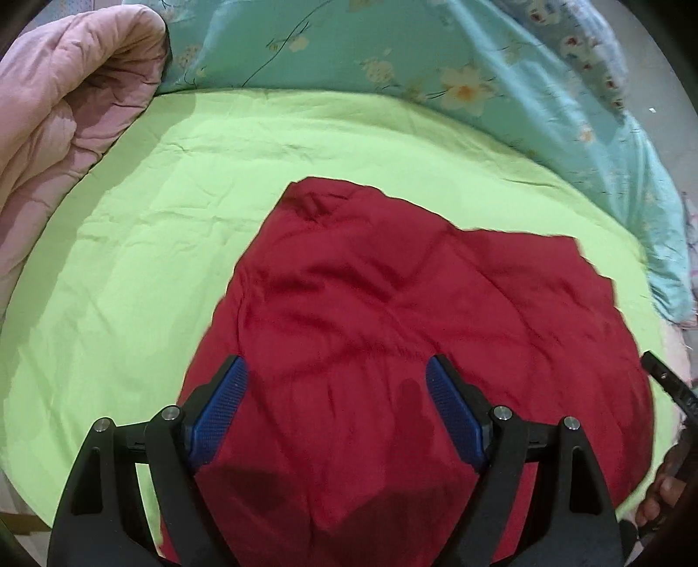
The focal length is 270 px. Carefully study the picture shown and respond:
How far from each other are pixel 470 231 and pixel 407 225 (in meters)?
0.070

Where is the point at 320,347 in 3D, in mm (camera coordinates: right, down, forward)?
(-8, 30, 133)

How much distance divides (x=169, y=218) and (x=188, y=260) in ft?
0.233

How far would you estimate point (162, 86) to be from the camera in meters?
0.354

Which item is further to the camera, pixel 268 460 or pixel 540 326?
pixel 540 326

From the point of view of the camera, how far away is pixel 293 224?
0.574ft

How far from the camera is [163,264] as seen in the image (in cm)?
23.3

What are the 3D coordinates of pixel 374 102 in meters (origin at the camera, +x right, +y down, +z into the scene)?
(0.067, -0.316, 0.382)

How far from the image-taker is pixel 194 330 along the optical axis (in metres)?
0.209

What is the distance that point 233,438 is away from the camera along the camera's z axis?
107 mm

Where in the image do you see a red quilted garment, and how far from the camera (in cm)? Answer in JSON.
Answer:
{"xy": [392, 305], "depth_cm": 15.2}

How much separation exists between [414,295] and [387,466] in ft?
0.326

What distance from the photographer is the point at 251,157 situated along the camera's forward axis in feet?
1.059

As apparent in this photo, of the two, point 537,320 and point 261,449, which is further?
point 537,320

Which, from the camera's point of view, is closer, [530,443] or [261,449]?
[530,443]

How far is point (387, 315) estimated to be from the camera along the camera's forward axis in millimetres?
148

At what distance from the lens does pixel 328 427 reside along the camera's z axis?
11.3 cm

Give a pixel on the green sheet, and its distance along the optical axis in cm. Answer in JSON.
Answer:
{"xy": [130, 261], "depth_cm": 22.9}

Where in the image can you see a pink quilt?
(57, 109)

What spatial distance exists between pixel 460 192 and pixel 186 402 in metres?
0.410
